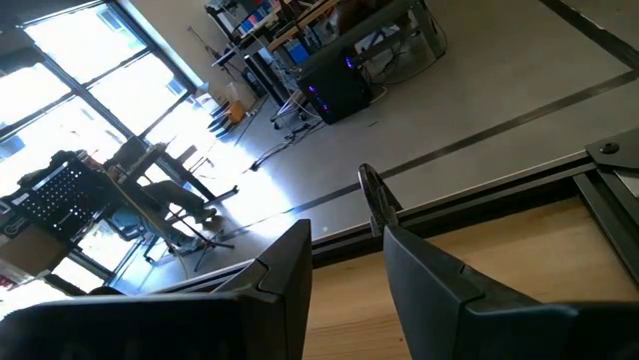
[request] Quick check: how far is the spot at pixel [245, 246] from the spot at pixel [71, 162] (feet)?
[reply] 4.2 ft.
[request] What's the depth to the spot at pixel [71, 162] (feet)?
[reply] 7.1 ft.
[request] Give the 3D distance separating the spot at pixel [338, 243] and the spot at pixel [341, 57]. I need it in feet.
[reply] 8.6 ft.
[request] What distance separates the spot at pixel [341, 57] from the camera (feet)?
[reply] 8.8 ft.
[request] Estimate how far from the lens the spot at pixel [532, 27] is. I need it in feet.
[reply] 7.2 ft.
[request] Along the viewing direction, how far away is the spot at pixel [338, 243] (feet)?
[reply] 1.0 ft.
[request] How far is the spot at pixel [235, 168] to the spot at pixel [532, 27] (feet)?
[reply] 10.5 ft.
